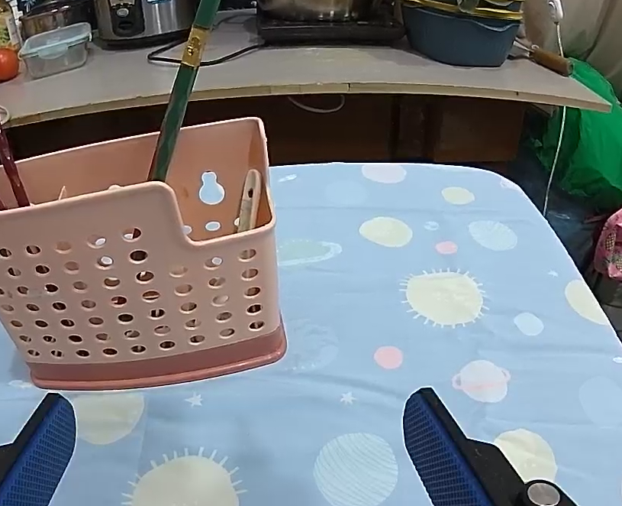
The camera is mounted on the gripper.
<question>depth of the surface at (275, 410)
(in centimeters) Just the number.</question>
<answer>27.6</answer>
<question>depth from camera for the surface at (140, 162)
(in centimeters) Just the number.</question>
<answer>26.6</answer>
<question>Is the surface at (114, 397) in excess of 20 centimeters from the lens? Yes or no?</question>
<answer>yes</answer>
